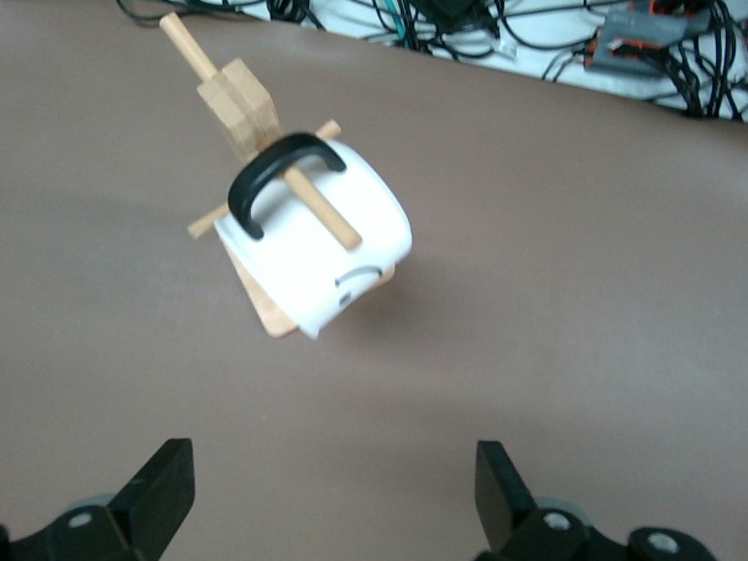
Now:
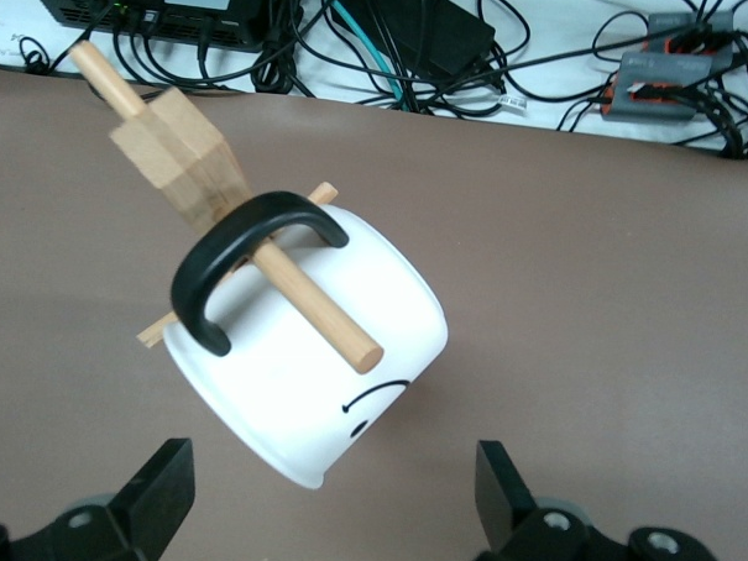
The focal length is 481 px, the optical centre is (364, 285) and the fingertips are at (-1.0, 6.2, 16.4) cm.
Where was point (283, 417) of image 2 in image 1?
[295, 283]
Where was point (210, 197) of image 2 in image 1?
[256, 133]
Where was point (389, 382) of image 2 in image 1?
[367, 267]
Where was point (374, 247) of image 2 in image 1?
[364, 174]
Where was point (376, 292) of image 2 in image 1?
[362, 205]
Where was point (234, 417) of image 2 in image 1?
[262, 281]
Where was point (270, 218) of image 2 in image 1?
[295, 150]
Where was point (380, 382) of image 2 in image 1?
[361, 265]
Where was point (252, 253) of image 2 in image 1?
[283, 173]
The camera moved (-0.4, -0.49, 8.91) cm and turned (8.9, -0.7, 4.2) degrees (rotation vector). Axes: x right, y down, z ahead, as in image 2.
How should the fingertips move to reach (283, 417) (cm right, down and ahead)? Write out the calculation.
In image 1: (295, 283)
Lens distortion: small
Corrected for the turn = (295, 283) rotated by (-8.9, 0.7, -4.2) degrees = (303, 363)
Shift in y = 363 - 417 = -54 px
Pixels from centre = 363 - 285 = 78 px
Depth = (focal length * move down - pixels from centre * move ahead) / shift = (481 * (-0.49) - 78 * 8.91) / (-54) = (-235.69 - 694.98) / (-54) = -930.67 / (-54) = 17.2 cm
Right of the camera = (x - centre x) * depth / focal length = (283 - 364) * 17.2 / 481 = -2.9 cm
Down from the camera = (y - centre y) * depth / focal length = (417 - 285) * 17.2 / 481 = 4.7 cm
From the fingertips = (right, down, depth) - fingertips = (-2.9, 4.7, 17.2) - (-1.0, 6.2, 16.4) = (-1.9, -1.5, 0.8) cm
Between the fingers? maybe
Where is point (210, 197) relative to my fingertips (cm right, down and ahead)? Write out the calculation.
In image 1: (256, 133)
Lens distortion: small
Corrected for the turn = (256, 133) rotated by (-8.9, 0.7, -4.2) degrees = (258, 220)
Shift in x = 258 - 210 = 48 px
Pixels from centre = 258 - 364 = -106 px
Depth = (focal length * move right - pixels from centre * move ahead) / shift = (481 * (-0.4) - (-106) * 8.91) / 48 = (-192.4 - (-944.46)) / 48 = 752.06 / 48 = 15.7 cm
Right of the camera = (x - centre x) * depth / focal length = (210 - 364) * 15.7 / 481 = -5.0 cm
Down from the camera = (y - centre y) * depth / focal length = (197 - 285) * 15.7 / 481 = -2.9 cm
From the fingertips = (right, down, depth) - fingertips = (-5.0, -2.9, 15.7) - (-1.0, 6.2, 16.4) = (-4.0, -9.1, -0.7) cm
Between the fingers? no
